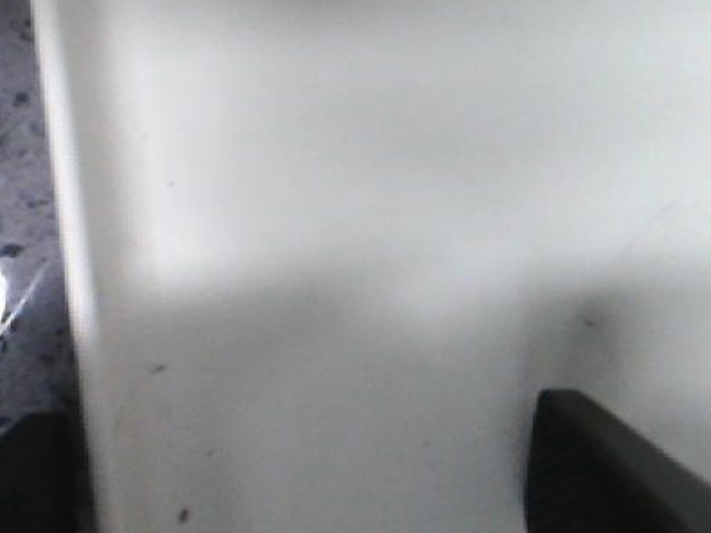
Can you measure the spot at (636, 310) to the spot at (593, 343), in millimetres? 8 millimetres
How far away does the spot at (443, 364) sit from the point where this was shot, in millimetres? 130 millimetres
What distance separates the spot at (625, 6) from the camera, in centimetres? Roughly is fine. 13 centimetres
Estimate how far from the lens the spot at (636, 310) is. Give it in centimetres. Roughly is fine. 13 centimetres
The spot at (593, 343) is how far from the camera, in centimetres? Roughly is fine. 13 centimetres
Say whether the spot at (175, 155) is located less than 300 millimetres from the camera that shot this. Yes
